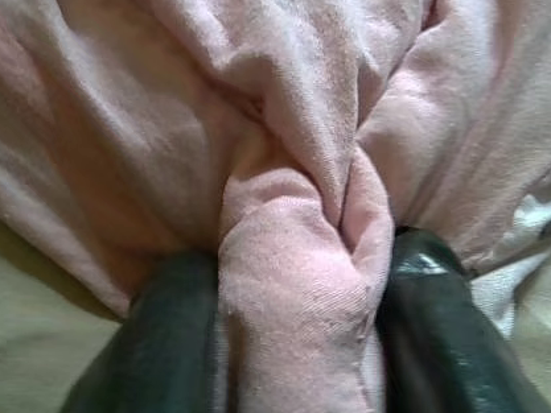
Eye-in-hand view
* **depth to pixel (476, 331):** 66 mm
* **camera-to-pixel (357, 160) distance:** 90 mm
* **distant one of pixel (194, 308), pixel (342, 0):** pixel (342, 0)
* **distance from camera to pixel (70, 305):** 88 mm
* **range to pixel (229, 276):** 80 mm
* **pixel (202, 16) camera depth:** 86 mm
